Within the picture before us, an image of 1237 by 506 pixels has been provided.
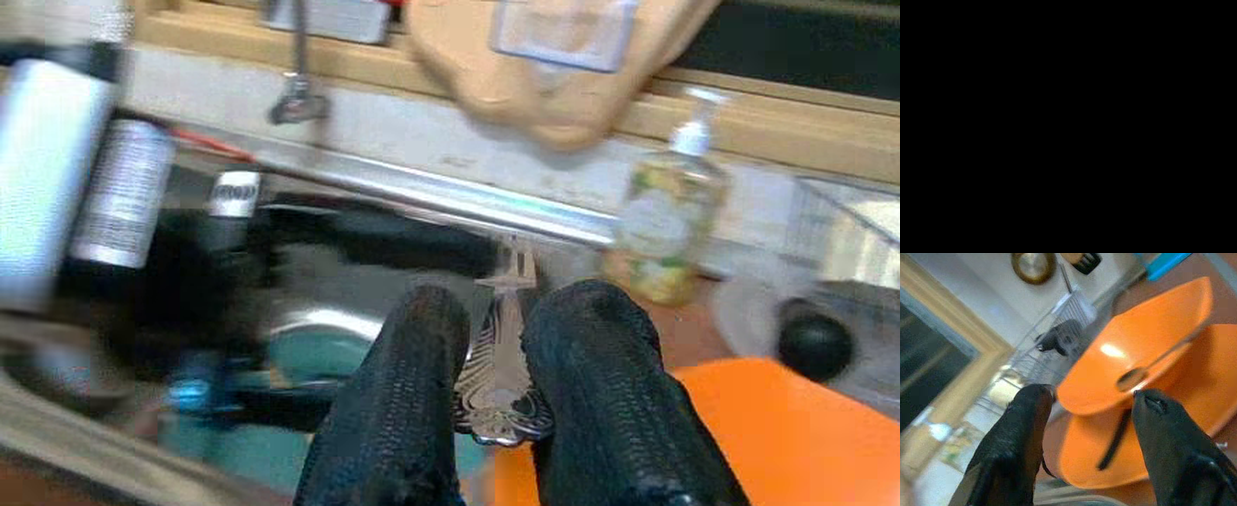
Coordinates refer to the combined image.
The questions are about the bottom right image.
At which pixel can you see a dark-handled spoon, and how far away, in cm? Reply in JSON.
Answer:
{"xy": [1115, 442], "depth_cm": 24.0}

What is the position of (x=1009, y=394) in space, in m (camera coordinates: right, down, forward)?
(-0.136, 0.034, 0.516)

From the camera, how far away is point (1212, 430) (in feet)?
0.51

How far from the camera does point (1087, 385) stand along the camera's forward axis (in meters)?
0.31

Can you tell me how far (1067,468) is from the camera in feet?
0.83

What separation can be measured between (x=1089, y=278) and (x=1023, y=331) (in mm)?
308

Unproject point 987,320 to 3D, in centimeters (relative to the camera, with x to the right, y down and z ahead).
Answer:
(-27.6, -20.2, 75.5)

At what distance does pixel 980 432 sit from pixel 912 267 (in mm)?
587

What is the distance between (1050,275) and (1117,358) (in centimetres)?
53.5

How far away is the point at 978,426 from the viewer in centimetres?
55.5

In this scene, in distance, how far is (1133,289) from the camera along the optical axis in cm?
61.9

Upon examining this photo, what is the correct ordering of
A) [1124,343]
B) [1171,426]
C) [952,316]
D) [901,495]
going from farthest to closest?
1. [952,316]
2. [901,495]
3. [1124,343]
4. [1171,426]

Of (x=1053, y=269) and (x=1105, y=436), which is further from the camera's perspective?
(x=1053, y=269)

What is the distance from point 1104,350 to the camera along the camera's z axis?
0.34 metres

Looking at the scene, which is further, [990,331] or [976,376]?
[990,331]

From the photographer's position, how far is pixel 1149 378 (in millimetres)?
170

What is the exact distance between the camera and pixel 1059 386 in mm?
307

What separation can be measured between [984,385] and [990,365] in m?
0.07
